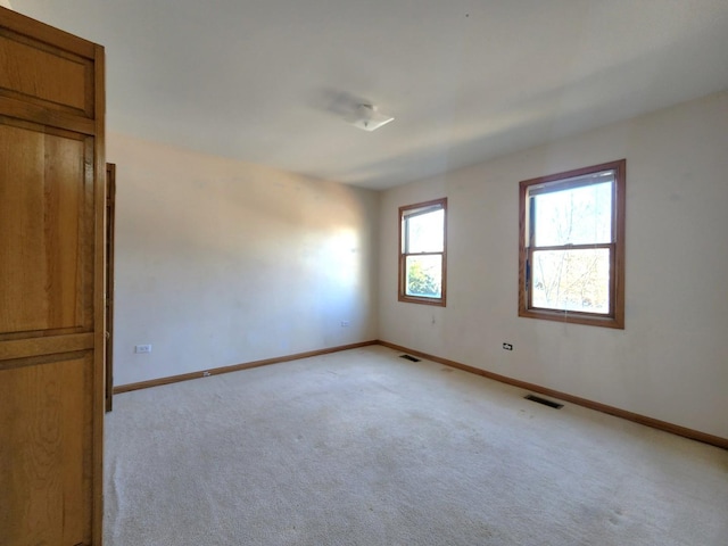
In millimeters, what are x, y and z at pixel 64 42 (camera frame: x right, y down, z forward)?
(-1080, -830, 1147)

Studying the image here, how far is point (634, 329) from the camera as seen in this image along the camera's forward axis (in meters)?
2.79

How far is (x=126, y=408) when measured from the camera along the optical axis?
9.46ft

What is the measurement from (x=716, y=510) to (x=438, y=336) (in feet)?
9.49

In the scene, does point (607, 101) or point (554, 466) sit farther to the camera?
point (607, 101)

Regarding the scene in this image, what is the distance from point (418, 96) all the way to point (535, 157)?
69.1 inches

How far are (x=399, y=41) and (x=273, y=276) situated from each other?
10.4 ft

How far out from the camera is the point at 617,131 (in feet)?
9.49

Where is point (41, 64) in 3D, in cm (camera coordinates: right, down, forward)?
(-113, -73, 112)

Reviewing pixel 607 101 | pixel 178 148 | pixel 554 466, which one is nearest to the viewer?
pixel 554 466

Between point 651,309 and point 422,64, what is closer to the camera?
point 422,64

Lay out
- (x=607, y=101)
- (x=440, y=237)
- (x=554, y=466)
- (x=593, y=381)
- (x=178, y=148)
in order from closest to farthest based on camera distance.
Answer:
(x=554, y=466), (x=607, y=101), (x=593, y=381), (x=178, y=148), (x=440, y=237)

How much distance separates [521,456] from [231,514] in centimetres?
190

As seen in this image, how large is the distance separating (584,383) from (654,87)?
2540 millimetres

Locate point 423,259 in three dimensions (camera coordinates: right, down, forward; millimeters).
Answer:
(896, -196, 4781)

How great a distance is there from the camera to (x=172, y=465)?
2.09 meters

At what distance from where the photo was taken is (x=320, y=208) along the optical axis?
475 cm

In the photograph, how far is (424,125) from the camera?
2.96 m

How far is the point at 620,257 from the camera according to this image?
286 cm

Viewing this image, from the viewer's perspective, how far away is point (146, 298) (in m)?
3.41

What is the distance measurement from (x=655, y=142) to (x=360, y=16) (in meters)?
2.70

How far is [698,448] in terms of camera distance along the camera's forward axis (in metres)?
2.35

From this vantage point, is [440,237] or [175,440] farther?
[440,237]
